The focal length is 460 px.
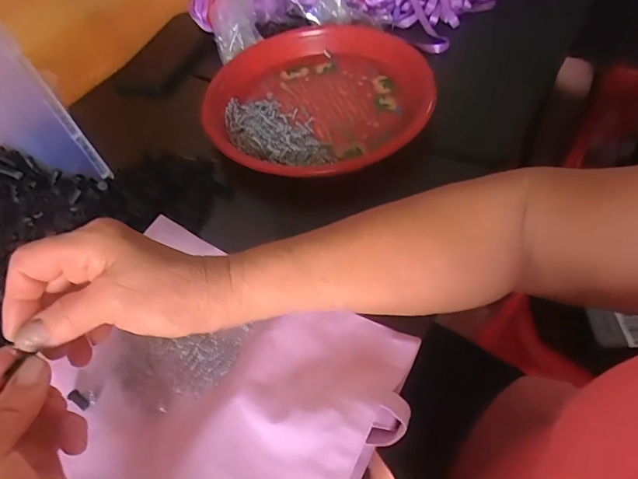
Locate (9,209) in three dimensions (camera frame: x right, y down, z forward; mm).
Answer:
(-298, -29, 447)

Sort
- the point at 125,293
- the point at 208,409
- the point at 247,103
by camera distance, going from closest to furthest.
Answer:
the point at 125,293 → the point at 208,409 → the point at 247,103

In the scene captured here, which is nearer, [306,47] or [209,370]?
[209,370]

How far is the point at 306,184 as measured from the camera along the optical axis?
0.43m

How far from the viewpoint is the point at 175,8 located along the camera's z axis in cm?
82.8

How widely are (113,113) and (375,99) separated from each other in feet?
1.10

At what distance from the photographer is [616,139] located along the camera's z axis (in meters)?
1.15

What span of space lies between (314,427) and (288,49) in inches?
17.29

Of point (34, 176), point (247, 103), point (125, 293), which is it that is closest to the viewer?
point (125, 293)

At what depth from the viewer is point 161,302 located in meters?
0.26

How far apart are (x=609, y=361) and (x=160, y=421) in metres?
0.53

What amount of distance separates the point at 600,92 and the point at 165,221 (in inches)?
39.58

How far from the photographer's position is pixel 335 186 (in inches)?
16.87

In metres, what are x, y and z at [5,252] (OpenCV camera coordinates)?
(-0.278, 0.011, 0.412)

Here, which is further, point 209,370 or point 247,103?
point 247,103

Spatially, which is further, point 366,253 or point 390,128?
point 390,128

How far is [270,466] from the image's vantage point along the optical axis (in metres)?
0.28

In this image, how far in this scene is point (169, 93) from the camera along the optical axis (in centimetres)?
57.4

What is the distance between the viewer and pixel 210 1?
56.7 centimetres

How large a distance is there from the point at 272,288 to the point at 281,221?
6.41 inches

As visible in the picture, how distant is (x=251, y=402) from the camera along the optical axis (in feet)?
0.99

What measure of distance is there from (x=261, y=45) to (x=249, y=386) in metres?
0.41

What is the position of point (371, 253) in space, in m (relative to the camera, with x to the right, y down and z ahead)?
(0.034, 0.009, 0.304)
